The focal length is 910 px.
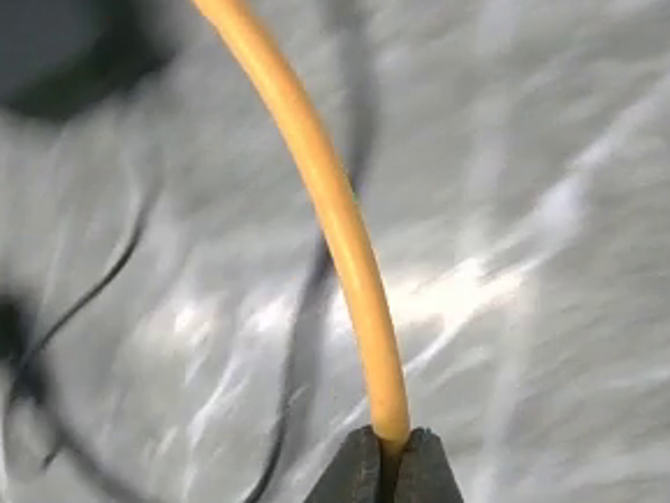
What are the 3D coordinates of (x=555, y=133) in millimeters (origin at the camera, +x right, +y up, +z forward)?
(70, 37, 289)

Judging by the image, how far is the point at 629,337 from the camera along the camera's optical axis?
0.906ft

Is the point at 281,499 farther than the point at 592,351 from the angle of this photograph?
Yes

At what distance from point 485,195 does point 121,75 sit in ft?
0.456

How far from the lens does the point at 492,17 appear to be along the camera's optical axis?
30.0cm

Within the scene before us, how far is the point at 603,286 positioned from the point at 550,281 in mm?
17

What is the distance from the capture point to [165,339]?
1.124ft

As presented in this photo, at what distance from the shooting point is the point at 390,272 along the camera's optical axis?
309mm

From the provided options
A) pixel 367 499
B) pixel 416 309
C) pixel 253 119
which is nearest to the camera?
pixel 367 499

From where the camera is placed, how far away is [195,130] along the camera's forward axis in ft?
1.122

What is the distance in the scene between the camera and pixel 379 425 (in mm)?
135

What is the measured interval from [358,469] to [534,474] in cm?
18.0

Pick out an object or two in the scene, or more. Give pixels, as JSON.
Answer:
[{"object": "yellow cable", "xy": [267, 54]}]

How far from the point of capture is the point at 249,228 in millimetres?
331

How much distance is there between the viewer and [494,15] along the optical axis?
0.983ft

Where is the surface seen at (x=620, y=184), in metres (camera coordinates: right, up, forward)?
(0.089, 0.021, 0.280)

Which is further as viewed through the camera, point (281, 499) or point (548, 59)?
point (281, 499)

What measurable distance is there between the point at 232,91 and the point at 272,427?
0.395 ft
